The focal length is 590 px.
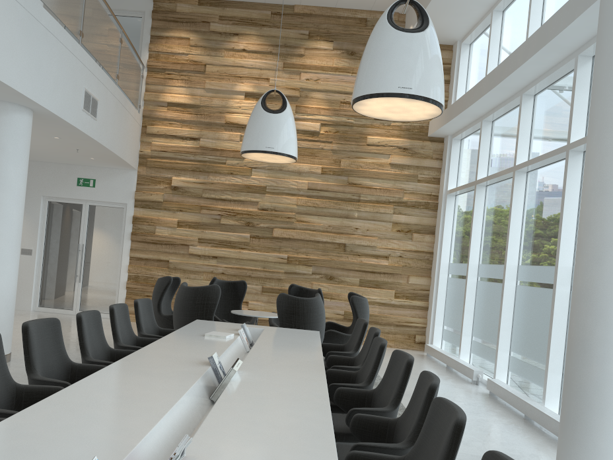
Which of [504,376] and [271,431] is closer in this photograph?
[271,431]

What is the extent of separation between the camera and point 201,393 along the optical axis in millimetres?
3701

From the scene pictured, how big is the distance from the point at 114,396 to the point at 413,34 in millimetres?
3976

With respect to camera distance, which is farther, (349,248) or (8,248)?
(349,248)

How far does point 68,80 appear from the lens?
7.74m

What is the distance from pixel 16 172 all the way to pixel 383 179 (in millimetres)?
6939

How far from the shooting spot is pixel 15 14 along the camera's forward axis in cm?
624

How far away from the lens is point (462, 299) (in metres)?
10.5

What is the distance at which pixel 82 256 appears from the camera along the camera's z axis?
39.6 ft

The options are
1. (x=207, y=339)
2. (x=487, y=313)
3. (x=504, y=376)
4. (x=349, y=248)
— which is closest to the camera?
(x=207, y=339)

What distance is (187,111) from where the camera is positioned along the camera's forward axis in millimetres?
12097

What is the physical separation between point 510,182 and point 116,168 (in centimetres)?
769

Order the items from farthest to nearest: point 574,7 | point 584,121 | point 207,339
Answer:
point 584,121 → point 574,7 → point 207,339

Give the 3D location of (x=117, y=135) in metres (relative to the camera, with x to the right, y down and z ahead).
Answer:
(-3.26, -1.62, 10.25)

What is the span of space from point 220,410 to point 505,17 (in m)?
9.00

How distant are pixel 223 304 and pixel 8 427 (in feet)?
25.5

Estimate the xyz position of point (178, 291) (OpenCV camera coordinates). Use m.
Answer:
(-1.71, 0.82, 7.79)

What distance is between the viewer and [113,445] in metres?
2.38

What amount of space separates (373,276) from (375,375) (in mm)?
7126

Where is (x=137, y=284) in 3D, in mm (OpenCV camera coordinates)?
(-3444, 1114, 11907)

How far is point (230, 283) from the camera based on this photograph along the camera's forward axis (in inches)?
406

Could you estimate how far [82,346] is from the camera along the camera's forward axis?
15.4 feet
